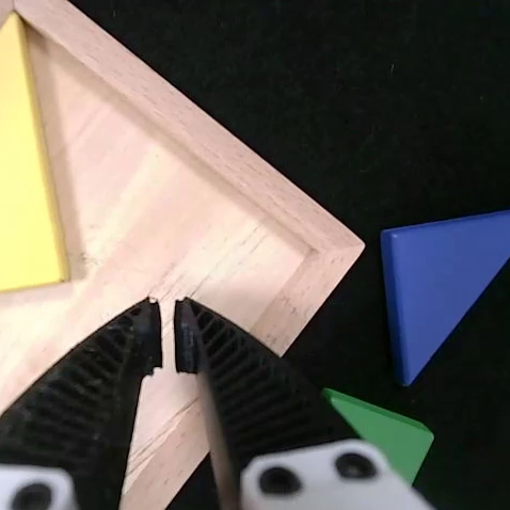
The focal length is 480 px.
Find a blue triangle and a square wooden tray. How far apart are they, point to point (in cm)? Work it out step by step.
Blue triangle: pixel (439, 264), depth ≈ 14.2 cm
Square wooden tray: pixel (174, 212), depth ≈ 14.0 cm
Gap across the image ≈ 7.9 cm
Depth gap = 14.2 − 14.0 = 0.2 cm
Distance = √(gap across the image² + depth gap²) = √(7.9² + 0.2²) = 7.9 cm
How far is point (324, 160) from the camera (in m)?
0.143
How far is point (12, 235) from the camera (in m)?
0.128
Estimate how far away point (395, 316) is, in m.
0.146
